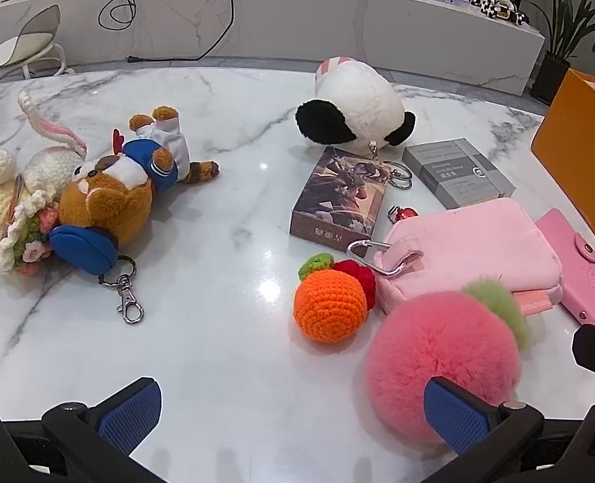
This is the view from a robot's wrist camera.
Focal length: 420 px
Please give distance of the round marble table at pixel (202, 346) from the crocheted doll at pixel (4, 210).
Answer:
15.3 centimeters
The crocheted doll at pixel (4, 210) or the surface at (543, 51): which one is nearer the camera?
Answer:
the crocheted doll at pixel (4, 210)
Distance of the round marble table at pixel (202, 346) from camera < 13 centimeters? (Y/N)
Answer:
N
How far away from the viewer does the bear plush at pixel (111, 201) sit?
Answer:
23.1 centimeters
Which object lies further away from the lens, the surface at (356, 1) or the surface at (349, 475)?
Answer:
the surface at (356, 1)
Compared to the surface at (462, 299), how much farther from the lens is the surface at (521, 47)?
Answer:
118.1 centimeters
